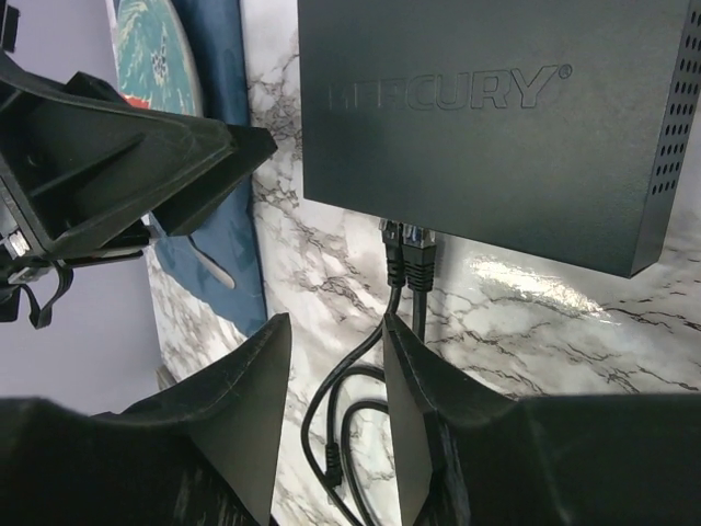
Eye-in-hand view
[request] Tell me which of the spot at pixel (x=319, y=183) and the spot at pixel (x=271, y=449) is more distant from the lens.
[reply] the spot at pixel (x=319, y=183)
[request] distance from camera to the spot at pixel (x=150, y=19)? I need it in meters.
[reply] 0.367 m
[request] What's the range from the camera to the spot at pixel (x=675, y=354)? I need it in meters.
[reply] 0.132 m
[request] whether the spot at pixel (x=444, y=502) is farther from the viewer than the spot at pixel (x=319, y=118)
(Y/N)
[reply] N
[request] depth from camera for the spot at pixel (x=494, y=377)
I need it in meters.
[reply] 0.189 m
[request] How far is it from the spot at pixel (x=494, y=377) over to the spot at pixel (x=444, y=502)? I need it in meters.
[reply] 0.138 m
